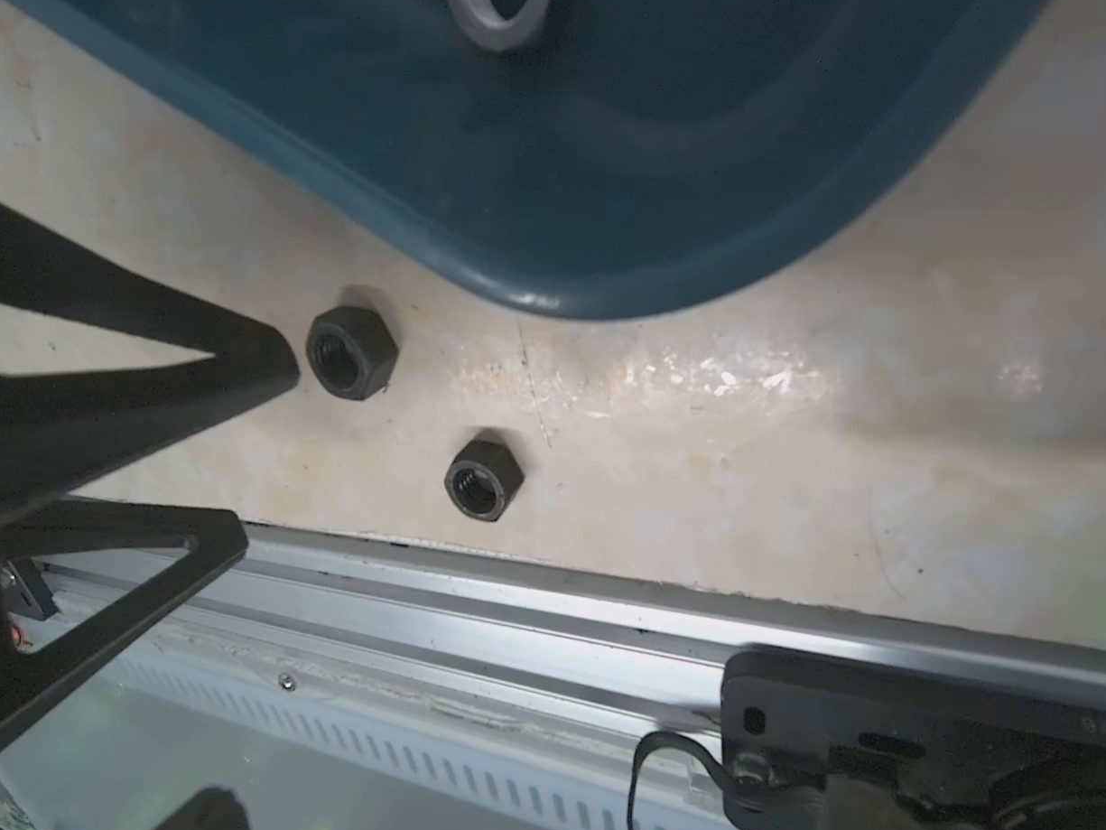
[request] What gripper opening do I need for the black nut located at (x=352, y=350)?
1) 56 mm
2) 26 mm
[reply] 2
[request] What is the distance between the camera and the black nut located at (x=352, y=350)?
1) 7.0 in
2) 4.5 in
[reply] 1
